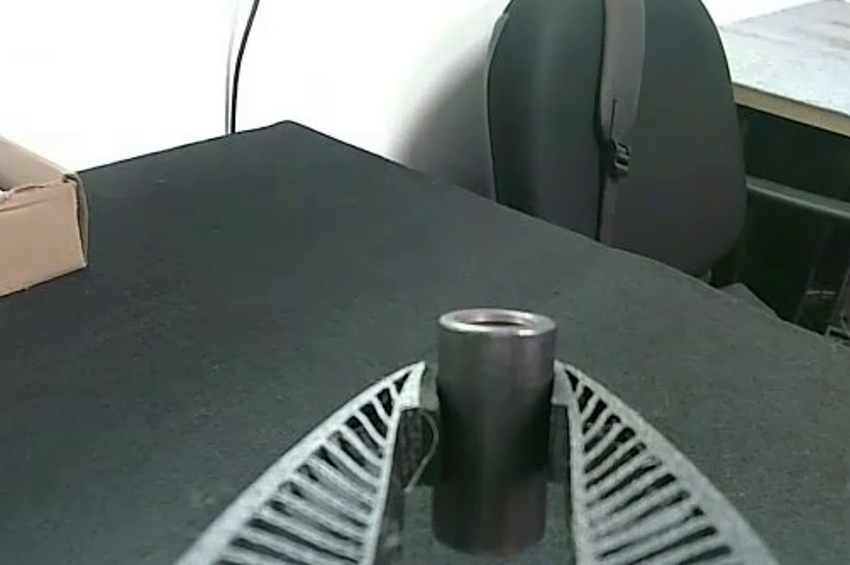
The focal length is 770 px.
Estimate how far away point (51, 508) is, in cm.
27.0
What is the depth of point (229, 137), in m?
0.606
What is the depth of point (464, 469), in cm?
12.8
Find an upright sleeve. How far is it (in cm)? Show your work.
Position in the image: (493, 445)
Opposite edges: (443, 430), (550, 431)
Span in pixels = √((550 − 443)² + (431 − 430)²) = 107 px
True span ≈ 1.8 cm
Depth = focal length × true span / span in pixels = 770 × 1.8 / 107 = 13.0 cm
